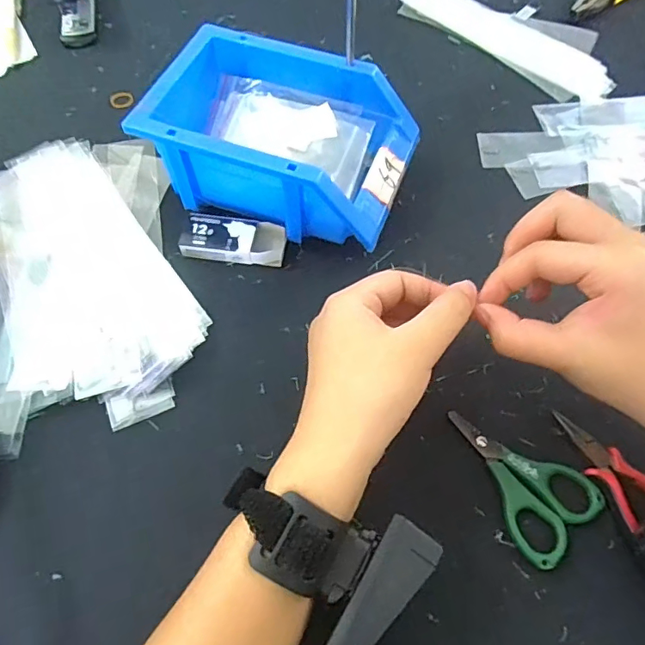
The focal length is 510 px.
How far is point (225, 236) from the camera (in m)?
0.372
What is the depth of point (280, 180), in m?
0.345
